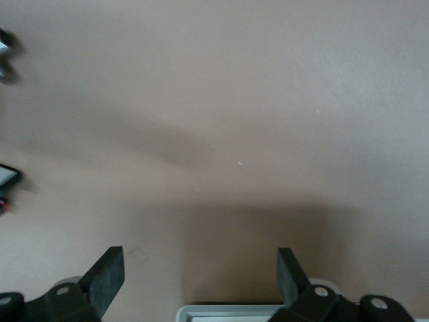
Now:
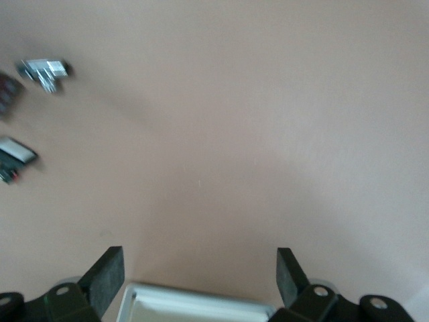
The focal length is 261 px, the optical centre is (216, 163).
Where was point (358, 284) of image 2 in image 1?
out of view
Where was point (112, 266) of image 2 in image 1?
on the gripper
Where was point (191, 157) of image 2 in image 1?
[220, 127]
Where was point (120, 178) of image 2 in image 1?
[131, 179]
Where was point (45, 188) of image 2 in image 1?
[45, 211]
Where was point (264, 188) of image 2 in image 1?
[342, 150]
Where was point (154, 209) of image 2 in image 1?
[187, 211]
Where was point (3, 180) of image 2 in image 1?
out of view
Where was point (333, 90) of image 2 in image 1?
out of view
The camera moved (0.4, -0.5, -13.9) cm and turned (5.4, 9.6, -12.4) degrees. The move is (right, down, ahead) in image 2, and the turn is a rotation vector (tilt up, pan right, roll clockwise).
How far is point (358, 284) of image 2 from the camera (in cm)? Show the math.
In image 1: out of view, so can't triangulate
Depth ~ 51.1 cm
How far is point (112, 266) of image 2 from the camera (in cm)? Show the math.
In image 1: it moves with the camera, so can't triangulate
Depth ~ 13.6 cm
